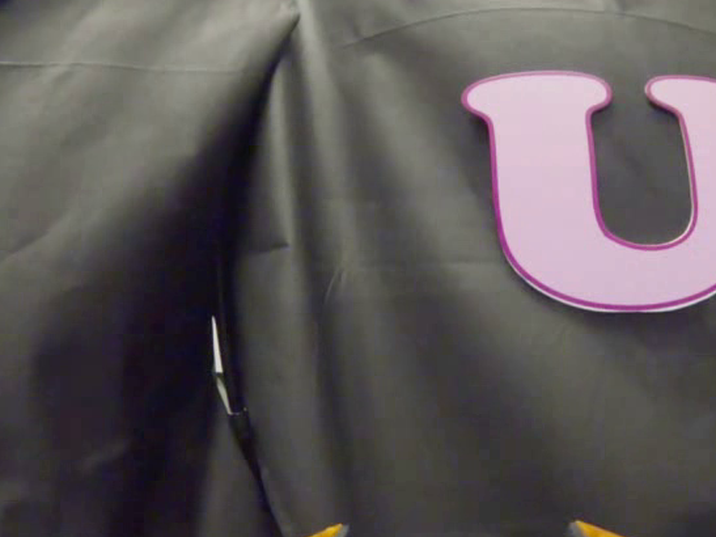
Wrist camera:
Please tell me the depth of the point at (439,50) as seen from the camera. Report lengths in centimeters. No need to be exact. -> 37 centimeters
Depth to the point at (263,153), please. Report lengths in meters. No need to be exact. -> 0.38 meters
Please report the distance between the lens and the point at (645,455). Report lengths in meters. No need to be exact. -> 0.27 meters
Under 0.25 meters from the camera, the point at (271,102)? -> No
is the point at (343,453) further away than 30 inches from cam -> No
